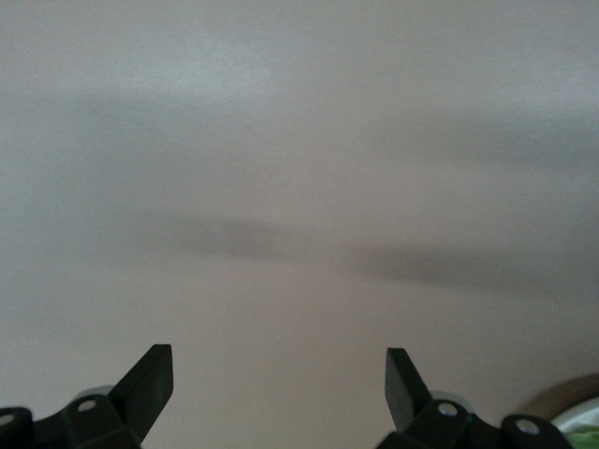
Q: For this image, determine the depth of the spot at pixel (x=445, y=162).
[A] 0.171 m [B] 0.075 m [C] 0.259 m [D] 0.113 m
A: [C] 0.259 m
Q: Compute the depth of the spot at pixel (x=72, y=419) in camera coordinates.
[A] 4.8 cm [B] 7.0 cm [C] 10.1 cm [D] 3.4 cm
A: [C] 10.1 cm
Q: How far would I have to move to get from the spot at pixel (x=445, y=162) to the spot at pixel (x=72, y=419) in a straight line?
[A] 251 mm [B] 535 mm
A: [A] 251 mm
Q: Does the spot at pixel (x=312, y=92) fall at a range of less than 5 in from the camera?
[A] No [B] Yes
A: [A] No
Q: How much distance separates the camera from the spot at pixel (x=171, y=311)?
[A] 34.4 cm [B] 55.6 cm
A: [A] 34.4 cm
